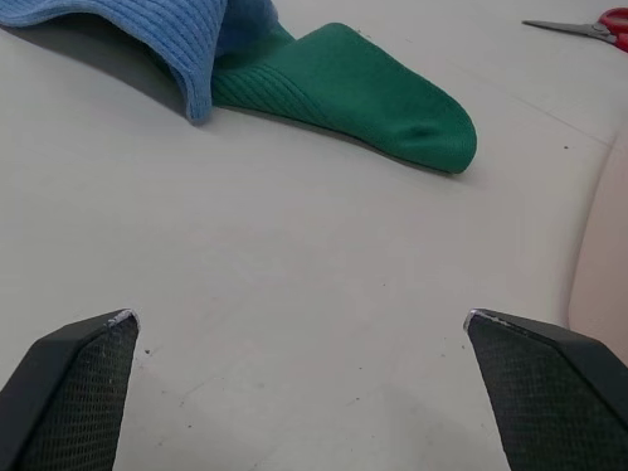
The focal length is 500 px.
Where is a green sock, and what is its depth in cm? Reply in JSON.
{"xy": [332, 81], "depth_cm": 21.0}
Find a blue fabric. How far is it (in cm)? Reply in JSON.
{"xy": [193, 19], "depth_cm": 18.7}
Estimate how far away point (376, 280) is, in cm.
16.9
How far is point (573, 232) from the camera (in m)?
0.214
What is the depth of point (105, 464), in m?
0.081
